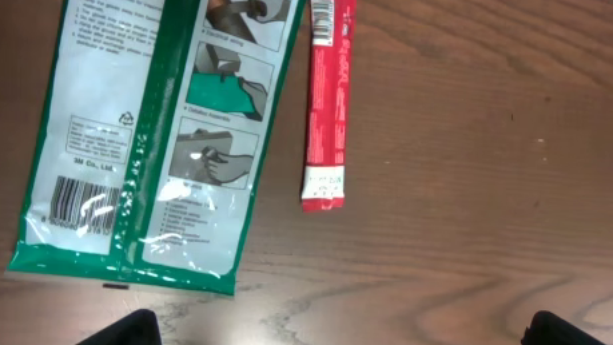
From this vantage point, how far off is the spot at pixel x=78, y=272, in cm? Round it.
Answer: 28
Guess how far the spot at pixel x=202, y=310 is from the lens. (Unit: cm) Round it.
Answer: 32
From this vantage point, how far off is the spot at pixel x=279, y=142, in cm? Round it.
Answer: 31
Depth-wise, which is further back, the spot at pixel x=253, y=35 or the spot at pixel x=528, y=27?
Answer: spot at pixel x=528, y=27
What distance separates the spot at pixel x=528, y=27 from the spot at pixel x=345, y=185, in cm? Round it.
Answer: 20
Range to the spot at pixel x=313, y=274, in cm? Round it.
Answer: 34
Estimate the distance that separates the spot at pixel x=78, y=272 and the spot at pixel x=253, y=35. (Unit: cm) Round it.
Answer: 19
